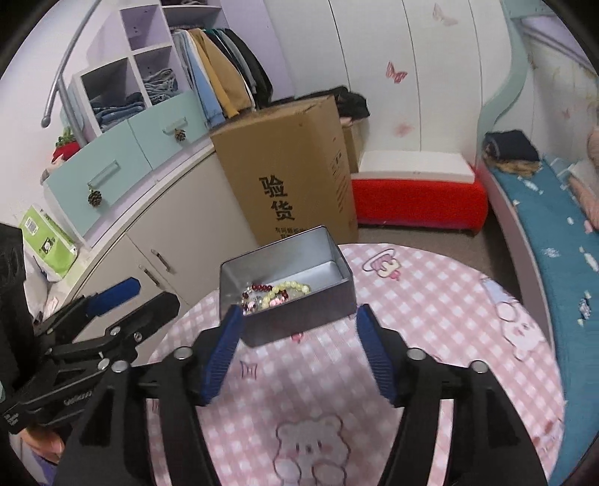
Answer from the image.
Query: For this image, determine the depth of the spot at pixel (x=156, y=300). Tell me briefly.
Result: The depth of the spot at pixel (x=156, y=300) is 11.9 centimeters.
Query: What is the distance between the camera and the spot at pixel (x=360, y=432)? Use a full sentence.
Result: The camera's distance to the spot at pixel (x=360, y=432) comes out to 16.6 centimeters.
Query: What's the depth to the spot at pixel (x=431, y=283)? Use a full sentence.
Result: Along the camera's viewing axis, the spot at pixel (x=431, y=283) is 26.0 centimeters out.
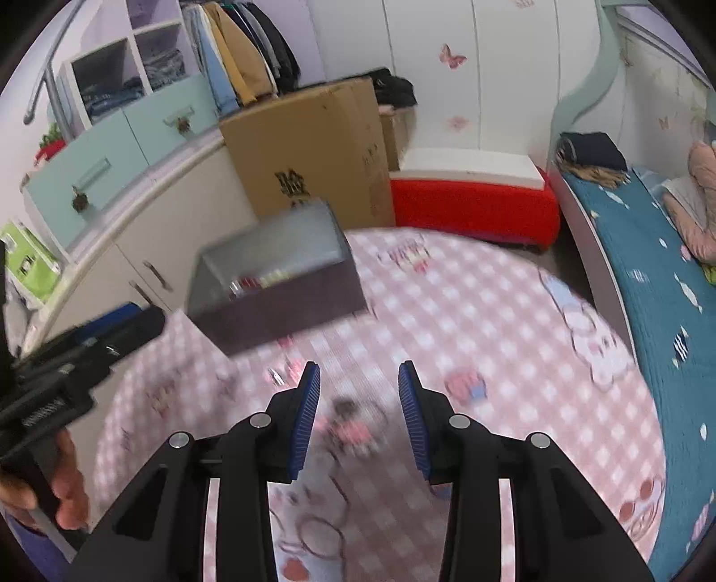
Query: For this image, determine the depth of the spot at pixel (x=504, y=121). Tell me briefly.
Result: The depth of the spot at pixel (x=504, y=121) is 100.7 centimeters.
Query: What is the distance between the camera and the spot at pixel (x=164, y=101)? Use a full sentence.
Result: The camera's distance to the spot at pixel (x=164, y=101) comes out to 55.9 centimeters.
Query: What's the depth to the spot at pixel (x=459, y=186)? Use a full sentence.
Result: Along the camera's viewing axis, the spot at pixel (x=459, y=186) is 103.4 centimeters out.
